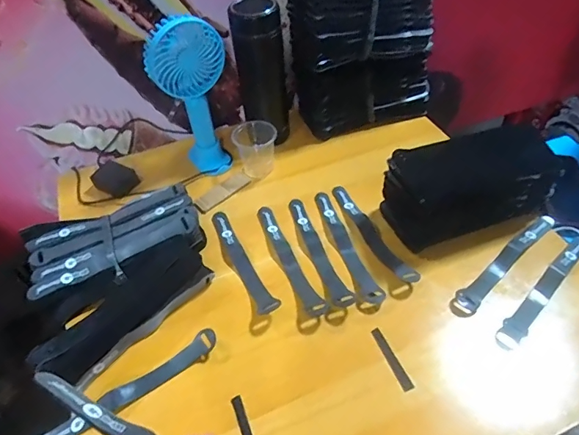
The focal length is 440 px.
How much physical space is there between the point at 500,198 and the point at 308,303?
288mm

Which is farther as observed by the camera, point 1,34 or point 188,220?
point 1,34

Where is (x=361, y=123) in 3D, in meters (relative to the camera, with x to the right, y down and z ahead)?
(0.122, -0.158, 0.737)

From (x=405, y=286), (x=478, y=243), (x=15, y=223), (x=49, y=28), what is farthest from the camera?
(x=15, y=223)

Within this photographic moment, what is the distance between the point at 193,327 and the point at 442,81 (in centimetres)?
74.5

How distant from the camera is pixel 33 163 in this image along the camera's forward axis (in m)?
0.739

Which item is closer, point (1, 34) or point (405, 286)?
point (405, 286)

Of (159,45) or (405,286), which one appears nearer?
(405,286)

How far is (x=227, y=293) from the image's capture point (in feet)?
1.721

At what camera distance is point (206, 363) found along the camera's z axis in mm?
465

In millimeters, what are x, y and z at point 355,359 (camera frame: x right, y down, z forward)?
(69, 149, 456)

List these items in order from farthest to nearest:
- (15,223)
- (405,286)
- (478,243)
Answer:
(15,223) > (478,243) > (405,286)

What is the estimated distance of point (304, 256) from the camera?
0.549 meters

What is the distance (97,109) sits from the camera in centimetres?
71.8

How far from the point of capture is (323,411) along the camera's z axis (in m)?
0.427

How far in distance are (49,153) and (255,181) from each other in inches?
14.42

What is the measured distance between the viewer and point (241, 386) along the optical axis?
0.445 metres

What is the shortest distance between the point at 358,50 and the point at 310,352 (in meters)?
0.452

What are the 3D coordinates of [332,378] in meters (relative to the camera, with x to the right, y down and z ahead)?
(0.044, 0.164, 0.447)

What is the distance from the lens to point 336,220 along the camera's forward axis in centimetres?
58.6

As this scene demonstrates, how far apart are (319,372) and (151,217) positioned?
11.44 inches

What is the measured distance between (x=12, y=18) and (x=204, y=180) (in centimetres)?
34.2

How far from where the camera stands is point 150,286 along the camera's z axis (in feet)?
1.737
